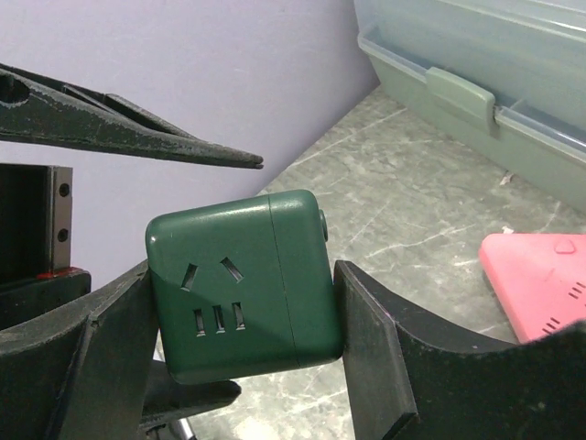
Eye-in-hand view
Since the dark green plug won't move, the pink adapter must go to the left in the image to meet it.
Pushing the pink adapter to the dark green plug moves it, in depth from the camera, closer
